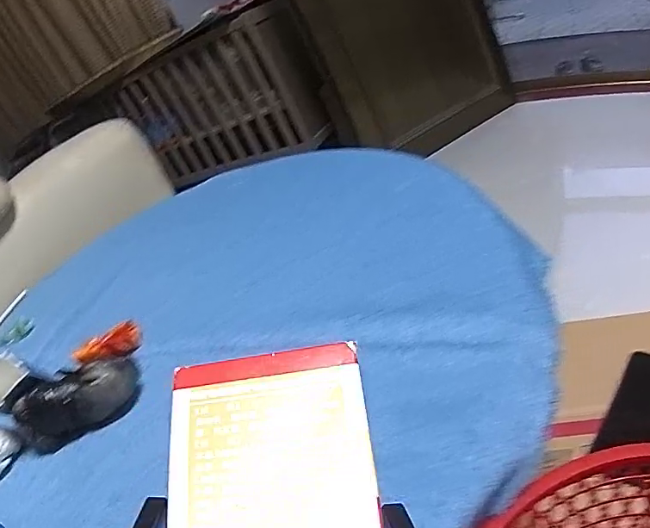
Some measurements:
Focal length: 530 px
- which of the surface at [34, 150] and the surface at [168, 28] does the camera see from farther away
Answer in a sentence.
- Comparing the surface at [34, 150] with the surface at [168, 28], the object at greater depth is the surface at [34, 150].
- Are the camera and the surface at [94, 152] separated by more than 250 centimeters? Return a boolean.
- false
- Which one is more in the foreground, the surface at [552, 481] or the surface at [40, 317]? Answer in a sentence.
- When the surface at [552, 481] and the surface at [40, 317] are compared by distance to the camera, the closer is the surface at [552, 481].
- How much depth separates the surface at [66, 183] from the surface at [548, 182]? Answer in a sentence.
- The distance from the camera to the surface at [548, 182] exceeds that to the surface at [66, 183] by 69.4 centimeters.
